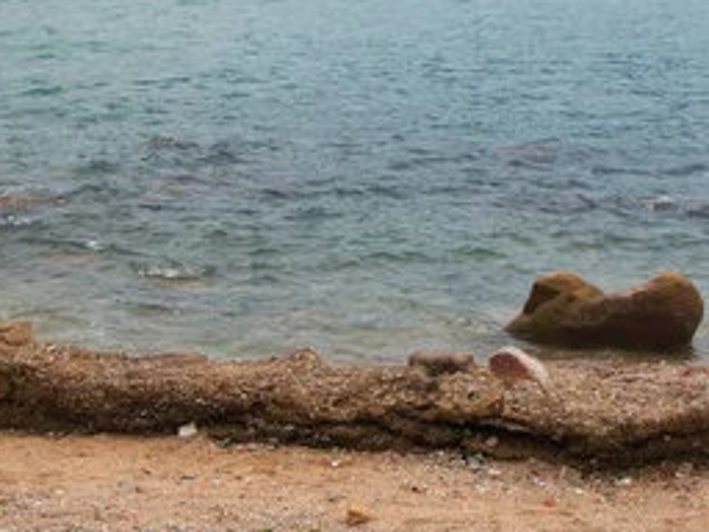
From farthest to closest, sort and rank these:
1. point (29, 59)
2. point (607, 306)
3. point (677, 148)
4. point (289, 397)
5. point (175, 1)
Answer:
point (175, 1) > point (29, 59) > point (677, 148) > point (607, 306) > point (289, 397)

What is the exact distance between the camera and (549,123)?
25833 mm

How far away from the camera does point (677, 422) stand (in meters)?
7.99

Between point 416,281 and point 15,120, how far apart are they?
1616 cm

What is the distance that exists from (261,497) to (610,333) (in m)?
4.86

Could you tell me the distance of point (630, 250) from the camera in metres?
15.4

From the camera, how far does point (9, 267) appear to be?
14.7 metres

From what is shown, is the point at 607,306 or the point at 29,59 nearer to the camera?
the point at 607,306

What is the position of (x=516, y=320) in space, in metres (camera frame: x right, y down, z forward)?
(1.52, 0.50, 12.00)

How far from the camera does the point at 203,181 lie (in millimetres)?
20056

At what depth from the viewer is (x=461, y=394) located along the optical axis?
8380 millimetres

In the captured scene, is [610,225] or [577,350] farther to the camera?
[610,225]

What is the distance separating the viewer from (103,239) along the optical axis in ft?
52.6

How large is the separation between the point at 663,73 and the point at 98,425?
29.7 meters

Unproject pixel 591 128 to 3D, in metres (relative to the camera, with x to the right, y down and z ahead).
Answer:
(4.69, -2.72, 25.21)

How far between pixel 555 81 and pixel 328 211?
1725 centimetres

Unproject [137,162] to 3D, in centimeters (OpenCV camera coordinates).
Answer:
(-372, -179, 2195)

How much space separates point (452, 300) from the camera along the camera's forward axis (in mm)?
13156

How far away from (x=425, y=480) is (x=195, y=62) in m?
34.1

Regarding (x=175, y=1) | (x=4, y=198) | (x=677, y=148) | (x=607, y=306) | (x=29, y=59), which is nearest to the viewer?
(x=607, y=306)

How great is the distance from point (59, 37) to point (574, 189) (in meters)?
36.5

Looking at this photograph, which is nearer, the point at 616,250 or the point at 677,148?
the point at 616,250

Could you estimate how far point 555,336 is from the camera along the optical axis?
1154 centimetres
